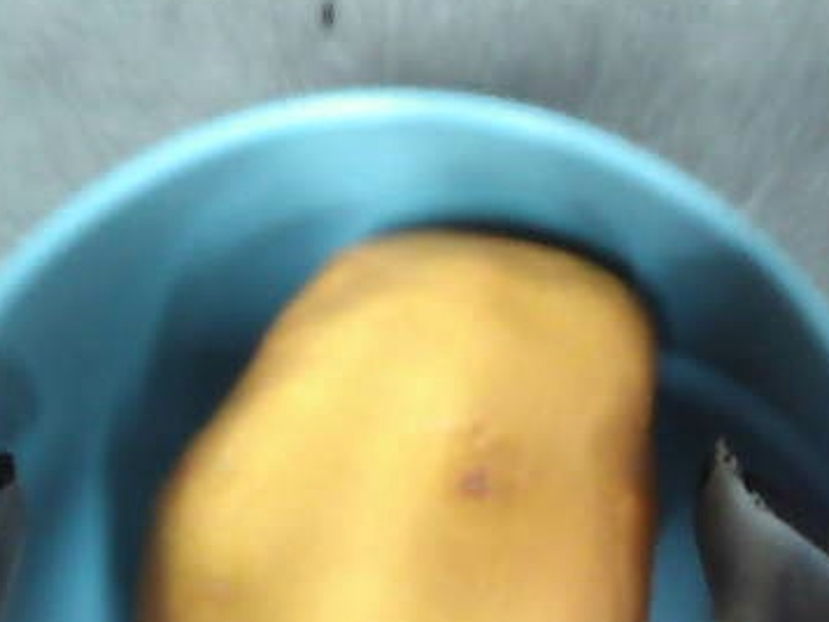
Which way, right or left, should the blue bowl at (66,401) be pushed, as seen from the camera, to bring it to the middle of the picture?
right

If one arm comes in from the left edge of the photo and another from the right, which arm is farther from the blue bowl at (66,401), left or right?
right

